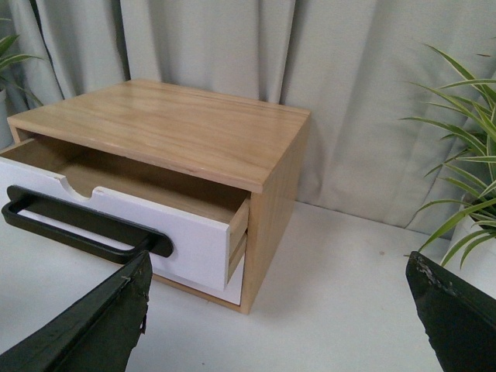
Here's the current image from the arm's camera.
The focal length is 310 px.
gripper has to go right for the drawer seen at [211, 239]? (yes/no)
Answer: No.
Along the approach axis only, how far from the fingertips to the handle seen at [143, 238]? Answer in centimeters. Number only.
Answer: 15.4
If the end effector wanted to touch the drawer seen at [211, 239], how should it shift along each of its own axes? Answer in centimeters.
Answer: left 4.1, down 10.4 and forward 13.7
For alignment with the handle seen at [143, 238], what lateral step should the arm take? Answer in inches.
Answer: left 4.2
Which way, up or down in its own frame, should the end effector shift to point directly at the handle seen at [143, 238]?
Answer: down
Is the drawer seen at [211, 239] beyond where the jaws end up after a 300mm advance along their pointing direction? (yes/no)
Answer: No.
